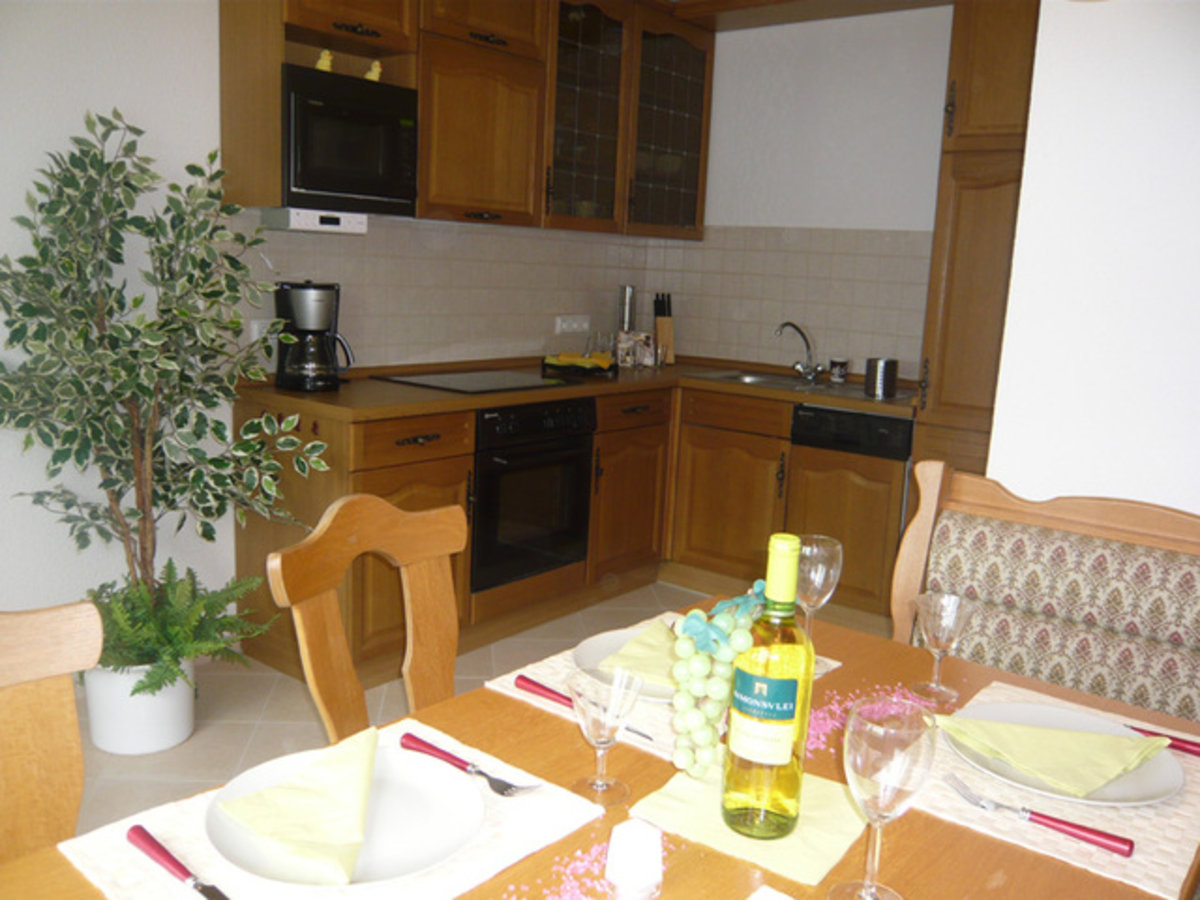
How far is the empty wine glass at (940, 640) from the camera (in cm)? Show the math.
Opposite edges: (948, 592), (929, 700)
Real size ≈ 14.4 cm
Size in pixels = √((948 − 929)² + (700 − 592)²) = 110 px
Focal length ≈ 970 px
Distance = focal length × real size / size in pixels = 970 × 14.4 / 110 = 127.0 cm
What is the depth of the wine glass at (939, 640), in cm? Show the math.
Opposite edges: (948, 592), (929, 701)
Real size ≈ 14.5 cm
Size in pixels = √((948 − 929)² + (701 − 592)²) = 111 px
Distance = focal length × real size / size in pixels = 970 × 14.5 / 111 = 126.7 cm
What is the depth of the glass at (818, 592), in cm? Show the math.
Opposite edges: (819, 534), (809, 638)
Real size ≈ 14.8 cm
Size in pixels = √((819 − 809)² + (638 − 534)²) = 104 px
Distance = focal length × real size / size in pixels = 970 × 14.8 / 104 = 138.0 cm
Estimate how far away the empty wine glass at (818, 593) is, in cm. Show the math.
Opposite edges: (821, 535), (810, 638)
Real size ≈ 14.7 cm
Size in pixels = √((821 − 810)² + (638 − 535)²) = 104 px
Distance = focal length × real size / size in pixels = 970 × 14.7 / 104 = 137.1 cm
